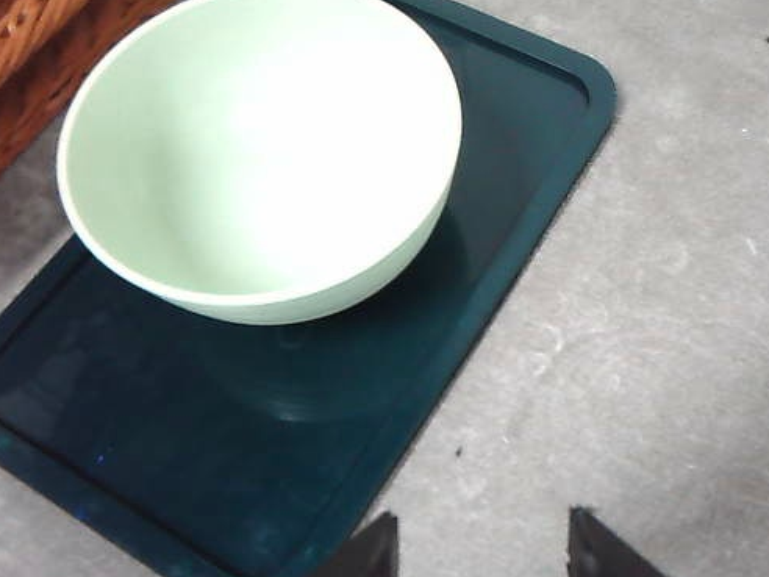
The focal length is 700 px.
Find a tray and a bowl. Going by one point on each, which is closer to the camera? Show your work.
Tray: pixel (225, 451), depth ≈ 25.6 cm
Bowl: pixel (257, 150), depth ≈ 29.3 cm
Comparison: 25.6 < 29.3
Closer to the camera: tray
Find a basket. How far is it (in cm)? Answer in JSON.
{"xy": [35, 41], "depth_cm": 25.3}
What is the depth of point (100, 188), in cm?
24.3
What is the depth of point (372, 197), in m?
0.29
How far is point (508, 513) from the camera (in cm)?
24.9
